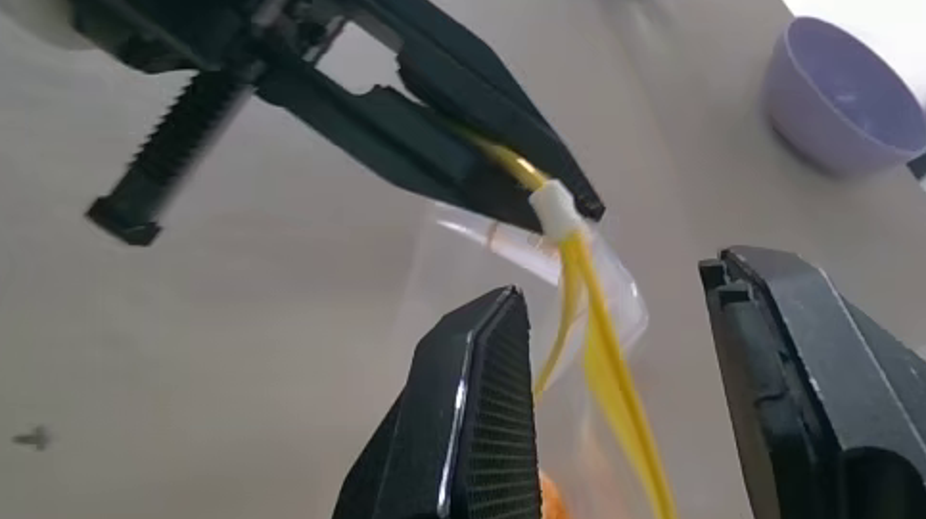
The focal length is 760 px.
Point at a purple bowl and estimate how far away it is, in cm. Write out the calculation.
Pixel: (823, 113)
Opposite edges: (777, 42), (897, 163)
Size in pixels = sqrt((897 - 777)^2 + (163 - 42)^2) = 170 px
True size ≈ 12.3 cm
Distance from the camera = focal length * true size / size in pixels = 760 * 12.3 / 170 = 55.0 cm
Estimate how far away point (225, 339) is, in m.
0.26
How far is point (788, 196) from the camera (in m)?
0.53
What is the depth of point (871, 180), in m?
0.60
